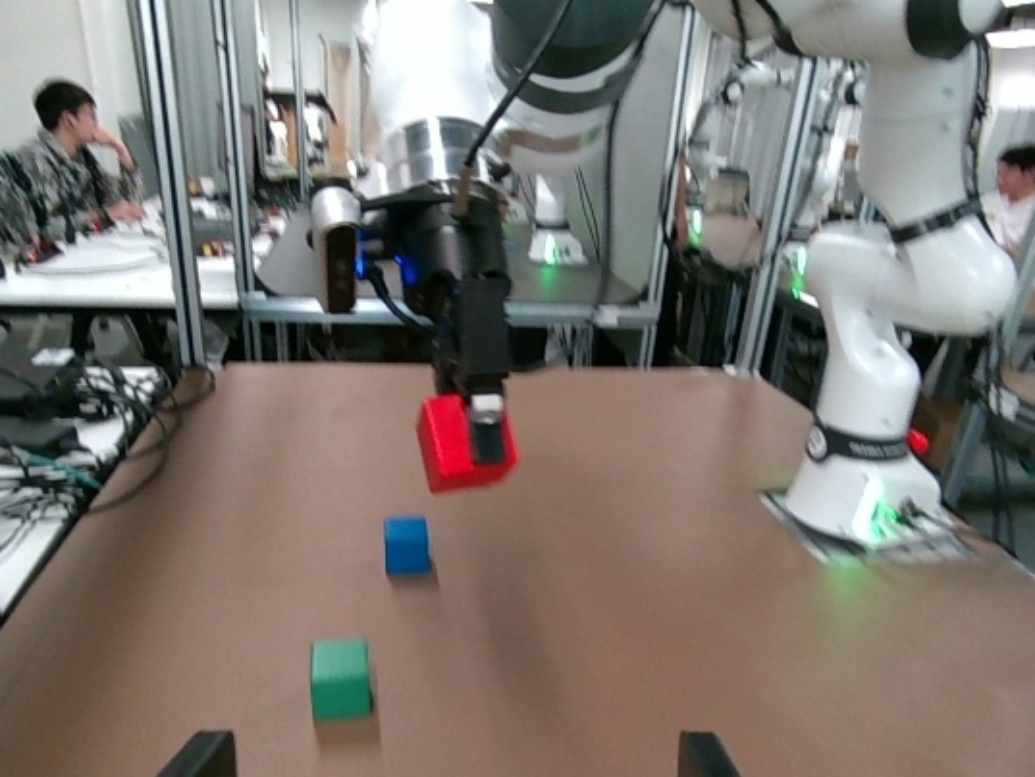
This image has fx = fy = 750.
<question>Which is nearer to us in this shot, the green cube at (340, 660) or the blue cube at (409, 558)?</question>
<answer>The green cube is closer to the camera.</answer>
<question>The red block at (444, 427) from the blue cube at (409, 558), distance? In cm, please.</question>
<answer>Around 36.0 centimeters.</answer>
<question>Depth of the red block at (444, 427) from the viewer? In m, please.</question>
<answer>Its depth is about 0.554 meters.</answer>
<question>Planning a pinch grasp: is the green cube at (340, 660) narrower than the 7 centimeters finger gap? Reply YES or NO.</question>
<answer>YES</answer>
